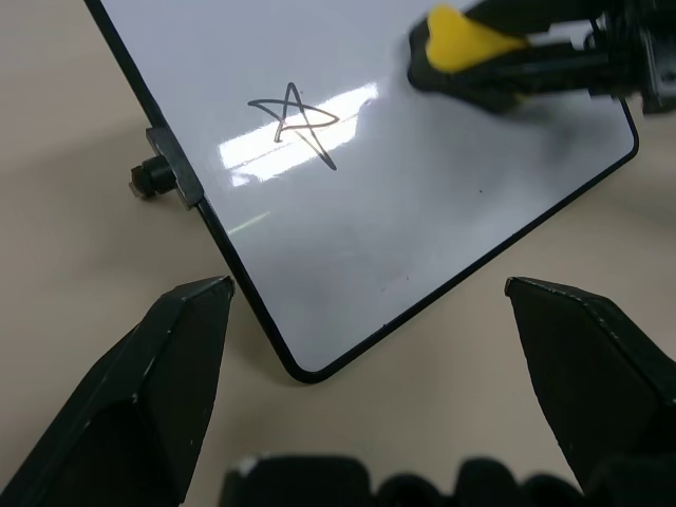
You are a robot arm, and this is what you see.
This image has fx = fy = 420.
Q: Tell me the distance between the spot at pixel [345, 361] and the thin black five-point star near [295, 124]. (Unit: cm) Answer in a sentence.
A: Measured in 3D, the distance from the spot at pixel [345, 361] to the thin black five-point star near [295, 124] is 10.4 cm.
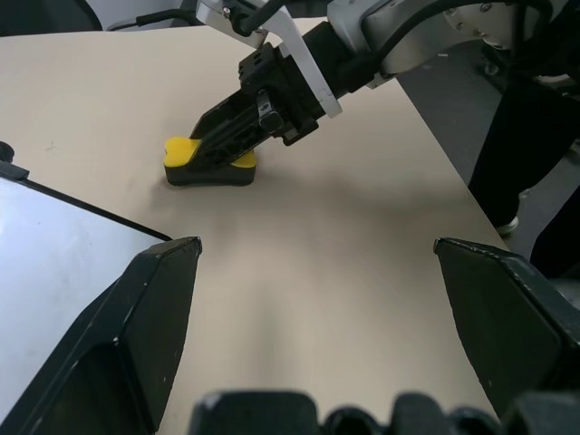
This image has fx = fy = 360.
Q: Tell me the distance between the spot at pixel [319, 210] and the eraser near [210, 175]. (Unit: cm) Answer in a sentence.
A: Measured in 3D, the distance from the spot at pixel [319, 210] to the eraser near [210, 175] is 8.5 cm.
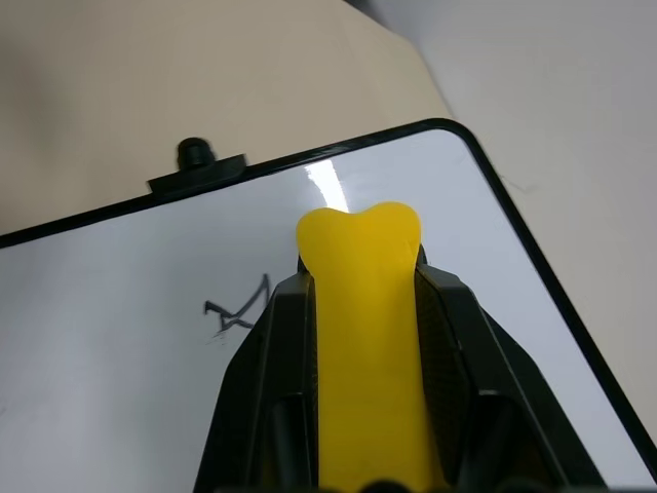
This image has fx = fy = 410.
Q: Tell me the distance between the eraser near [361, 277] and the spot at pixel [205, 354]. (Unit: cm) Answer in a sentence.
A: Measured in 3D, the distance from the eraser near [361, 277] to the spot at pixel [205, 354] is 5.0 cm.
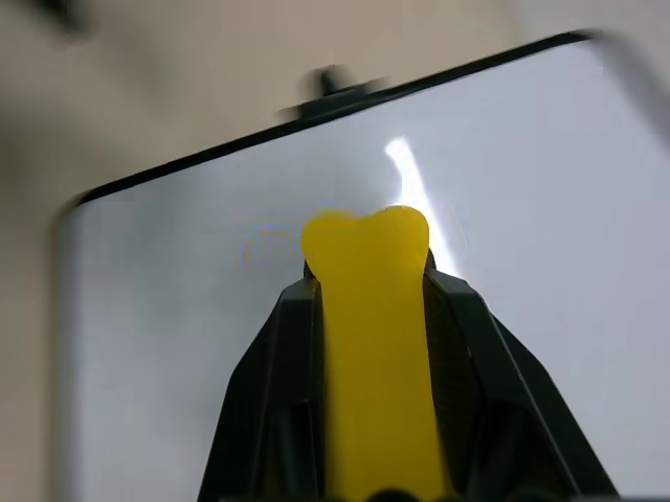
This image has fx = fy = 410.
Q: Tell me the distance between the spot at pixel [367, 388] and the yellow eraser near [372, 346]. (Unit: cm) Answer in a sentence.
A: Measured in 3D, the distance from the spot at pixel [367, 388] to the yellow eraser near [372, 346] is 0.8 cm.
